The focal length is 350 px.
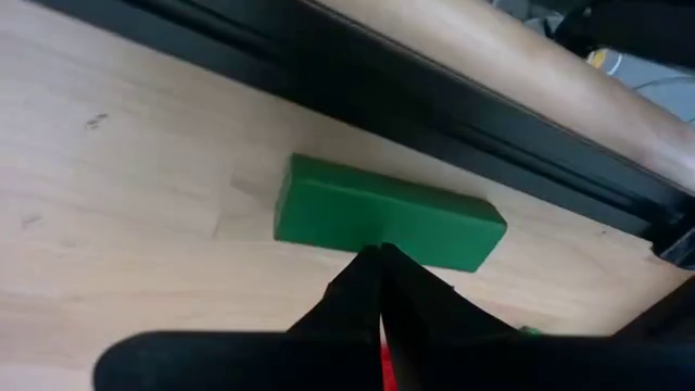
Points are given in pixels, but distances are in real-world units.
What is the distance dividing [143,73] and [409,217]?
8.4 centimetres

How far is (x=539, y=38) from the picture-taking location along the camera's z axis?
104 mm

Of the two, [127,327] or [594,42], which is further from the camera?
[594,42]

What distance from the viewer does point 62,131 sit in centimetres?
9.2

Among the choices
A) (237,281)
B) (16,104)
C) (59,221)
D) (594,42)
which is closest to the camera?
(16,104)

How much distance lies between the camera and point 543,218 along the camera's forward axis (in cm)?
13.5

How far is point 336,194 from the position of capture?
0.104 meters

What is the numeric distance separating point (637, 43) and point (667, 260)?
94 mm

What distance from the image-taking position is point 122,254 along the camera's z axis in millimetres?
120

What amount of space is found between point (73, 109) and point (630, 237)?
0.668 ft

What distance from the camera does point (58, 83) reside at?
0.085 metres

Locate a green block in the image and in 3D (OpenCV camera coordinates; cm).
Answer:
(386, 227), at (1.2, 1.0, 11.4)

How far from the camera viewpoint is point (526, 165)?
0.318ft

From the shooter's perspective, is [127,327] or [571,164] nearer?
[571,164]

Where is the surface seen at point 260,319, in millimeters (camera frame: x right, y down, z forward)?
(-38, 53, 151)

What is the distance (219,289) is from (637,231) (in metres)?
0.151

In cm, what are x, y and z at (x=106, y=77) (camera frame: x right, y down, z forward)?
(-6.0, -3.0, 8.6)

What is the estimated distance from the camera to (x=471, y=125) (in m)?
0.087
